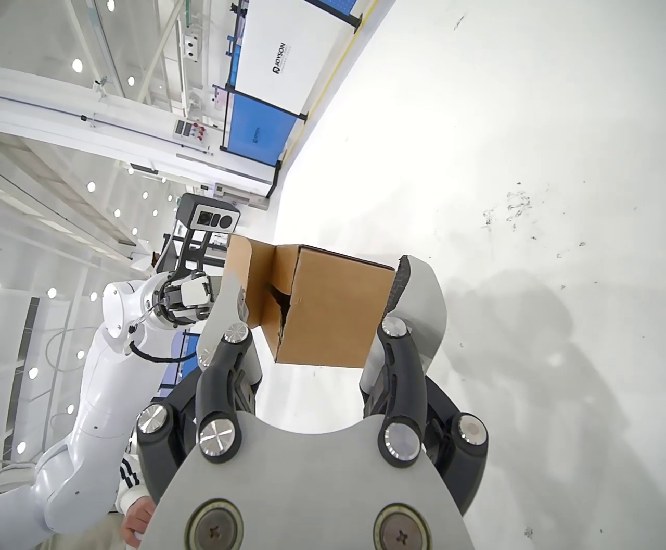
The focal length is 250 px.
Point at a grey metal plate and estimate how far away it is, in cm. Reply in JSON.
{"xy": [320, 491], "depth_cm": 5.0}
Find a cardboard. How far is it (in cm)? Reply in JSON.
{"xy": [318, 304], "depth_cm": 15.6}
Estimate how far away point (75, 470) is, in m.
0.329
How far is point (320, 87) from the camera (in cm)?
293.0
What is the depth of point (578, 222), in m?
0.091
